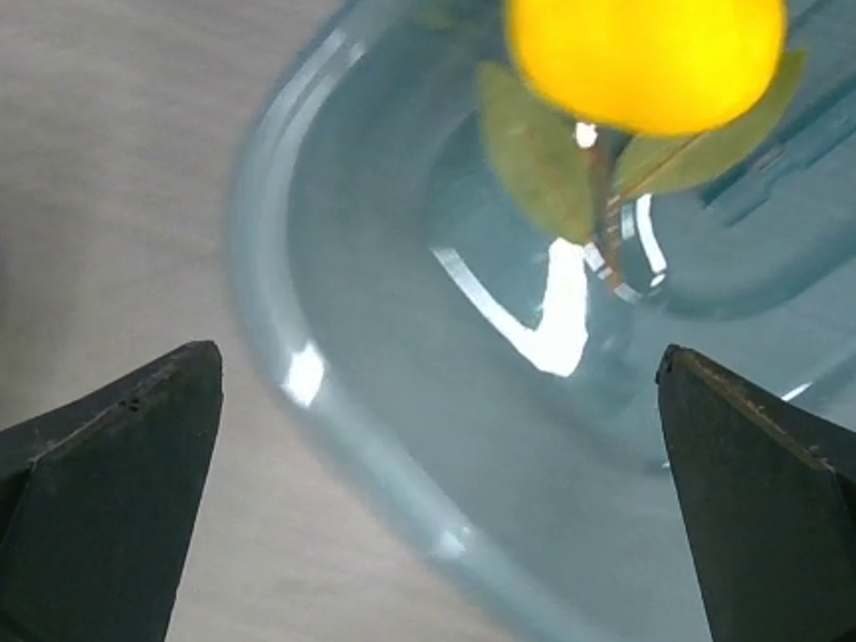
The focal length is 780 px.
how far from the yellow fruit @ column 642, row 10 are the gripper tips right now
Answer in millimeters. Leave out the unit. 118
